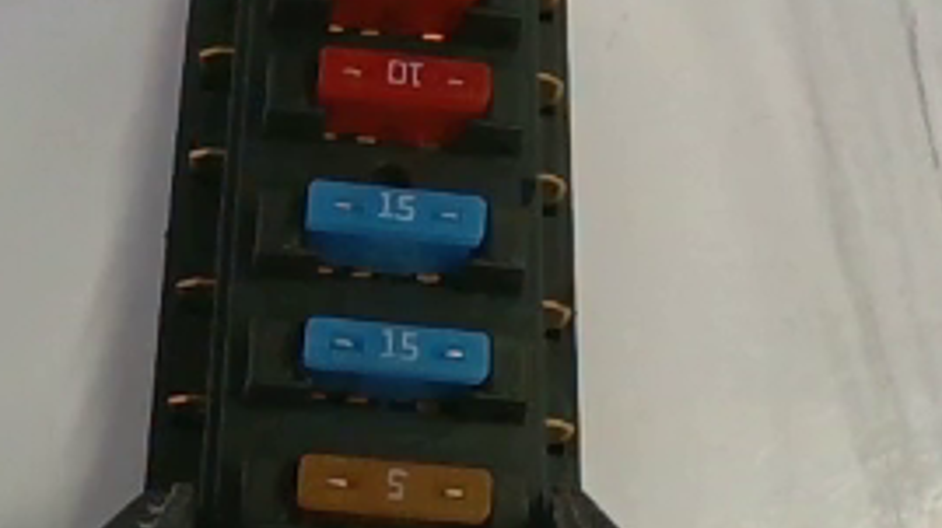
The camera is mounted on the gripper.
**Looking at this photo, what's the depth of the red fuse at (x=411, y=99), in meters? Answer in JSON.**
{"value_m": 0.151}

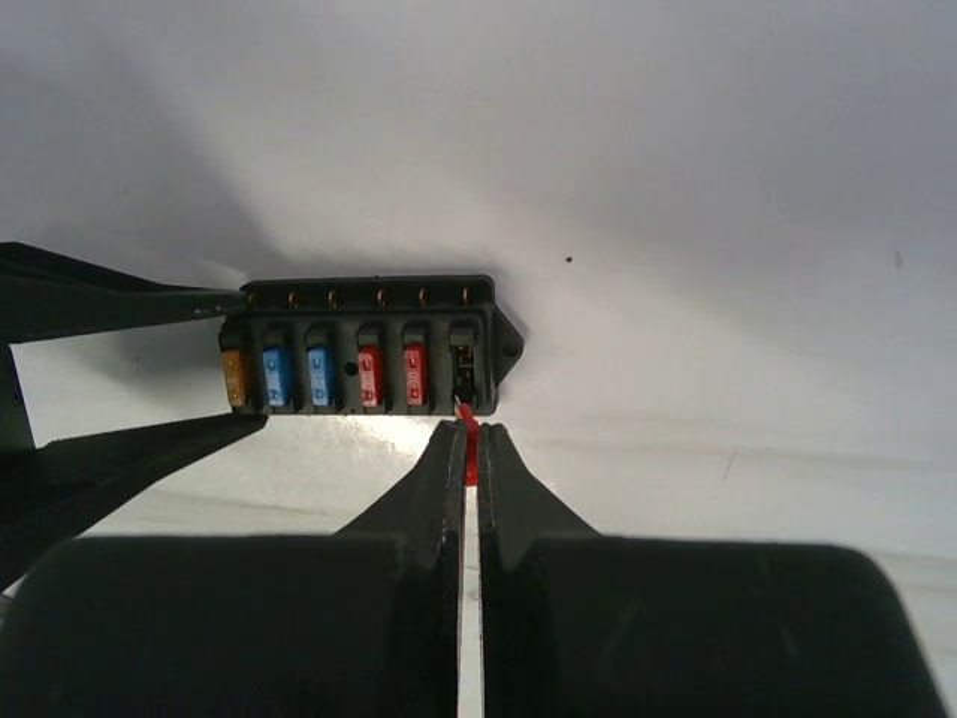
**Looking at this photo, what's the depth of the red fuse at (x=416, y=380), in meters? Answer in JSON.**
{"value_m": 0.189}

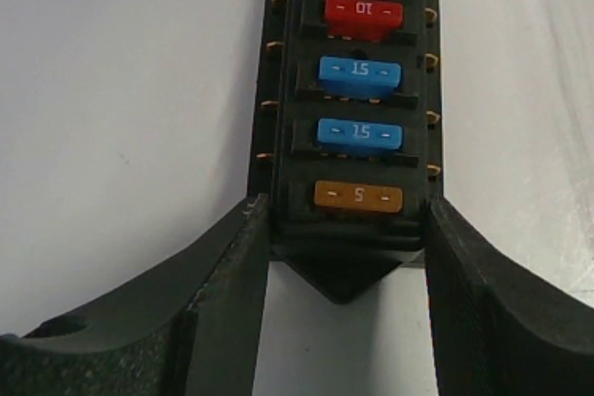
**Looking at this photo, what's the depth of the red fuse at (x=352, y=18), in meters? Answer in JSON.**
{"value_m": 0.151}

